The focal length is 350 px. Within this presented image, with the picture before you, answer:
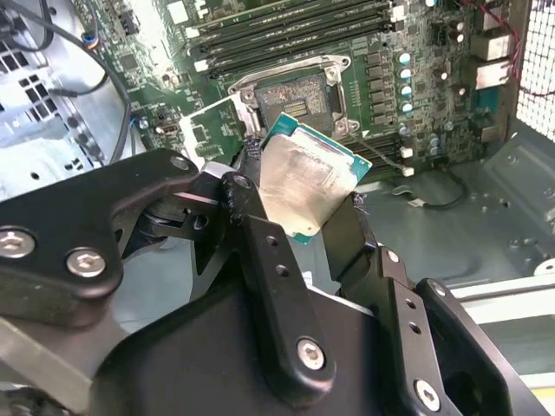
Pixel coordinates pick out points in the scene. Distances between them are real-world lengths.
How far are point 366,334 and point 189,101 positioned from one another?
0.261 m

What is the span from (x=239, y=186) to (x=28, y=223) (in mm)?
60

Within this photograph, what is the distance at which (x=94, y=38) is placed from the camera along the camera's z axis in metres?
0.250

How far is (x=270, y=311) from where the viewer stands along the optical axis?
0.066 metres

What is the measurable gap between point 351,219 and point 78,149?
20.4cm

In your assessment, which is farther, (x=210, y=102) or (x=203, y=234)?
(x=210, y=102)

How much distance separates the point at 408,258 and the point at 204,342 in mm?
223

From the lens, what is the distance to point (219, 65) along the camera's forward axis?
27.3 cm

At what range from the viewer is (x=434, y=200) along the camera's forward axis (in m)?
0.297

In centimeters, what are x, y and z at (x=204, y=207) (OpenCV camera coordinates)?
(-2.2, 0.0, 10.5)

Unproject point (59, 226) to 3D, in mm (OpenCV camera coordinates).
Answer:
(-41, 4, 64)

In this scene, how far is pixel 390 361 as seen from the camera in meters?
0.073

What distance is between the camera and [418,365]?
0.072 metres

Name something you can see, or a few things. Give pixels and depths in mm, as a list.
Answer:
- cpu [308,178]: 145 mm

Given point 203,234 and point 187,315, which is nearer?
point 187,315

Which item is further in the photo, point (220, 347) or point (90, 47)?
point (90, 47)

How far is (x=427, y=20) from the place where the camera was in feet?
0.839

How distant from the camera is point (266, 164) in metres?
0.141
